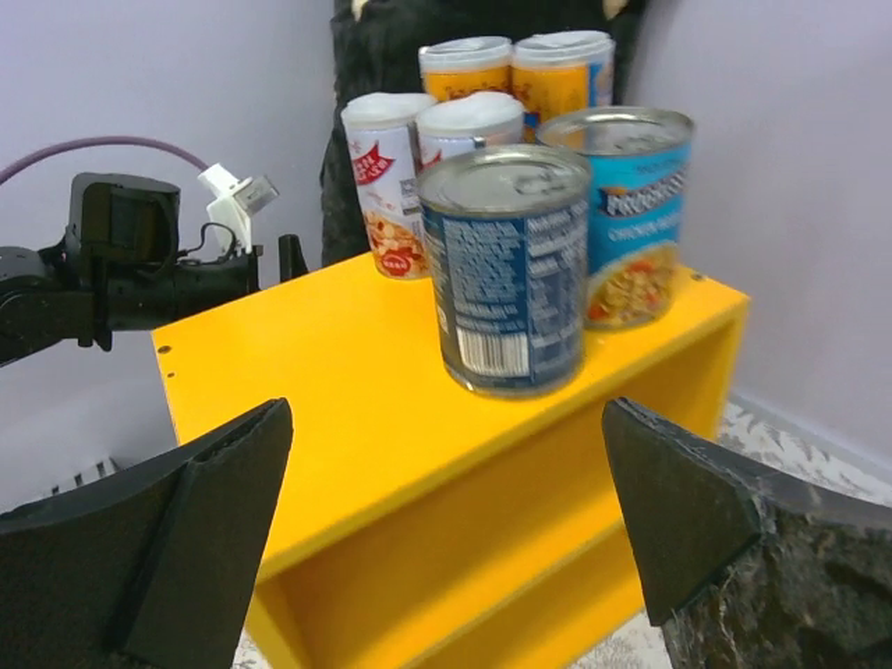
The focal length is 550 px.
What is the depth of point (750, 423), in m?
0.709
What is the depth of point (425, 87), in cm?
38.3
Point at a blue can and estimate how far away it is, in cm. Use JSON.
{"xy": [506, 208], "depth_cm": 23.3}
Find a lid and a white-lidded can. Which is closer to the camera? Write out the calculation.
Lid: at (519, 180), depth ≈ 26.0 cm
White-lidded can: at (379, 119), depth ≈ 34.5 cm
Depths: 26.0 < 34.5
Closer: lid
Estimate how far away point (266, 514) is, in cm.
12.9
